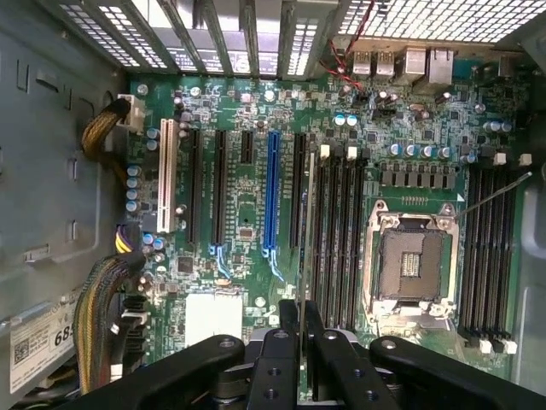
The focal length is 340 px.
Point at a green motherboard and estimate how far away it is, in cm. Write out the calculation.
Position in the image: (200, 299)
Edge pixels: (138, 203), (465, 218)
Size in pixels = √((465 - 138)² + (218 - 203)²) = 327 px
True size ≈ 26.4 cm
Depth = focal length · true size / size in pixels = 340 · 26.4 / 327 = 27.4 cm
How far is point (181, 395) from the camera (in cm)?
8.5
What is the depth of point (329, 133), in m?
0.267
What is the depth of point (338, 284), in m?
0.269
